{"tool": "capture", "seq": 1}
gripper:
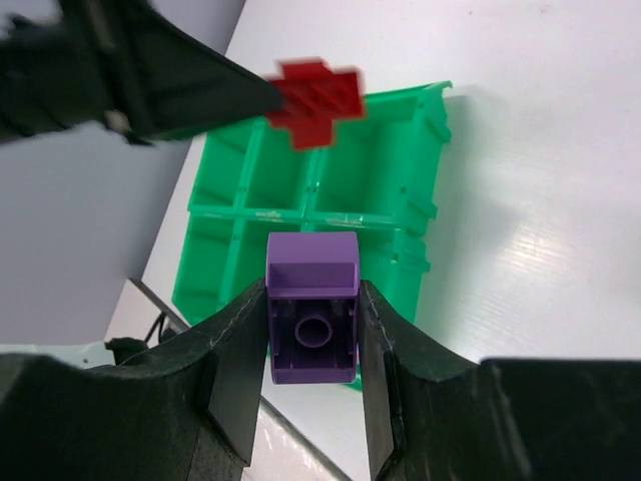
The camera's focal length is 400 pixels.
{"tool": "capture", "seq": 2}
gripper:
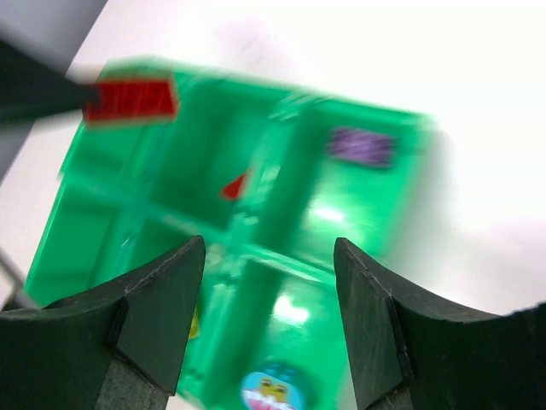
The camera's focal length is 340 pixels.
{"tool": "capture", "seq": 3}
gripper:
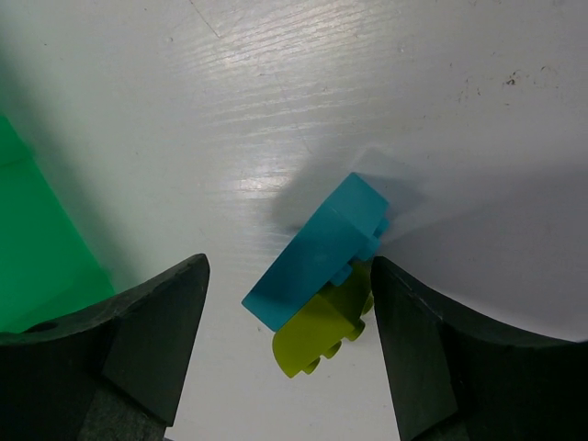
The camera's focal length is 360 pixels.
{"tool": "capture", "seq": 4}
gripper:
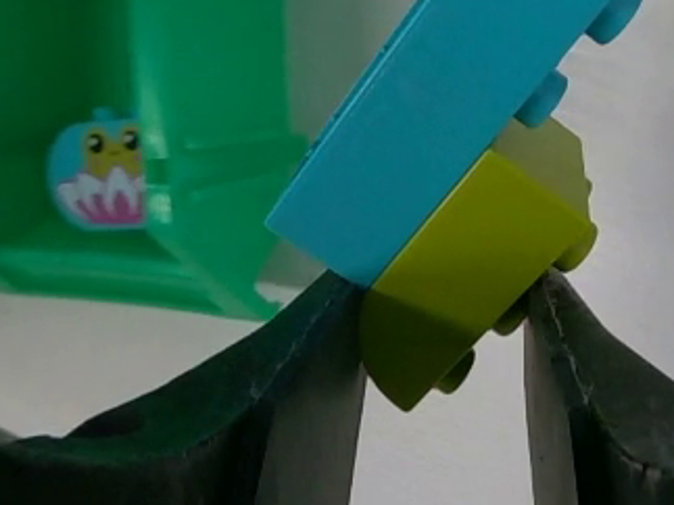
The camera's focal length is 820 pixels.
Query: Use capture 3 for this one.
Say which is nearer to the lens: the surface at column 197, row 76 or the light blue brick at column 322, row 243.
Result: the light blue brick at column 322, row 243
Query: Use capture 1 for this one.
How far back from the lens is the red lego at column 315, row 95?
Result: approx. 263 millimetres
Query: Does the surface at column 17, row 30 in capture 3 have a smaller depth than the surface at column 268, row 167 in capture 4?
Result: yep
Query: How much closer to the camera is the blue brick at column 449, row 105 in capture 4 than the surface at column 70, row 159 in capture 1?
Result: 568 millimetres
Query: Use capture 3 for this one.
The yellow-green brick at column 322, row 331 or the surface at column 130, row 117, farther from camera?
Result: the surface at column 130, row 117
